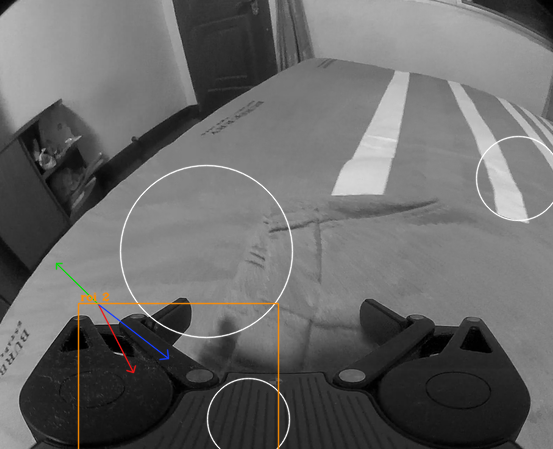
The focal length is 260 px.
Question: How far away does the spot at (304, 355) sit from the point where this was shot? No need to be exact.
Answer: 16 cm.

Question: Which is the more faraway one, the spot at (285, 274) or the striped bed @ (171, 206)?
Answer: That's the striped bed @ (171, 206).

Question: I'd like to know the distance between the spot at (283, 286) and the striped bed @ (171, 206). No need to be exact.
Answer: 18 cm

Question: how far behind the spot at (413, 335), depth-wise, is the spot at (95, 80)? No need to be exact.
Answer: 118 cm.

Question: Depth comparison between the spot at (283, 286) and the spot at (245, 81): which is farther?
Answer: The spot at (245, 81) is deeper.

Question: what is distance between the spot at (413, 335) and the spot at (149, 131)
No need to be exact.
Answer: Just about 225 cm.

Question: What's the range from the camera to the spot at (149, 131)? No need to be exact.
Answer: Roughly 187 cm from the viewpoint.

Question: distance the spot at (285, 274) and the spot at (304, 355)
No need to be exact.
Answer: My estimate is 7 cm.

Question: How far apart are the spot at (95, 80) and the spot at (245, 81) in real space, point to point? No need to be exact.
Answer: I'd say 116 cm.

